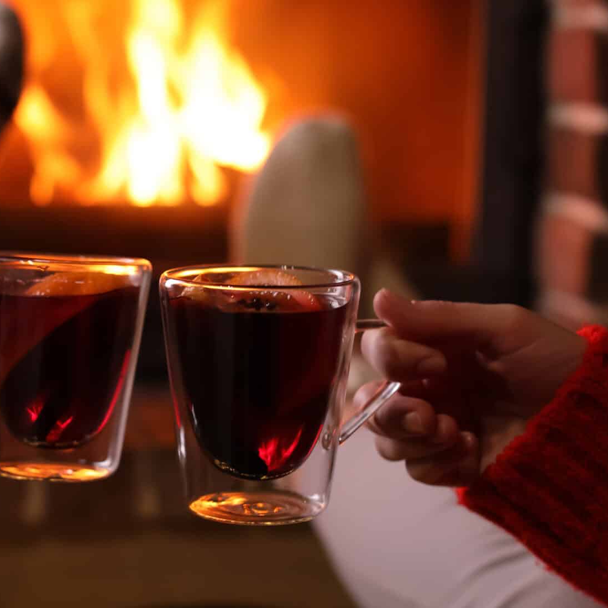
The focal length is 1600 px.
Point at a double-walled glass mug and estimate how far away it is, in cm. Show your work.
Position in the image: (261, 386)
Edge pixels: (261, 266), (261, 524)
Size in pixels = 524 − 266 = 258 px
Physical size ≈ 10.2 cm
Depth = focal length × physical size ÷ size in pixels = 1600 × 10.2 ÷ 258 = 63.3 cm
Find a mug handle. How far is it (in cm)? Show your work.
Position in the image: (374, 397)
Edge pixels: (349, 438), (378, 319)
Size in pixels = √((378 − 349)² + (438 − 319)²) = 122 px
Physical size ≈ 4.9 cm
Depth = focal length × physical size ÷ size in pixels = 1600 × 4.9 ÷ 122 = 64.3 cm
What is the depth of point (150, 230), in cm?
139.1
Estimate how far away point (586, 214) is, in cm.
135.0
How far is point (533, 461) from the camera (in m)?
0.65
